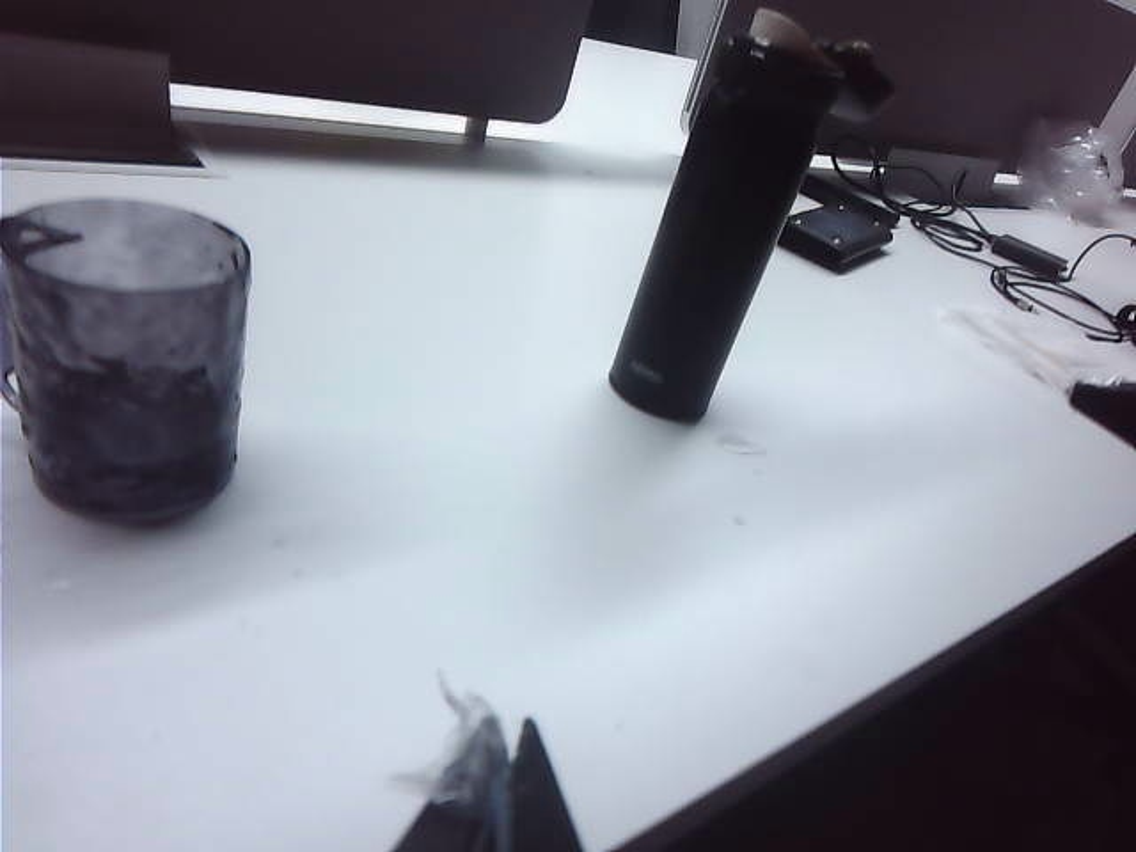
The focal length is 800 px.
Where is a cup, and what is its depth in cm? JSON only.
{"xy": [125, 355], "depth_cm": 26.3}
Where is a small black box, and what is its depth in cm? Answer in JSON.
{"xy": [835, 233], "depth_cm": 84.9}
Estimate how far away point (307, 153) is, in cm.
68.5
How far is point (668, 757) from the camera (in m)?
0.279
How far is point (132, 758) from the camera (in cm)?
23.0
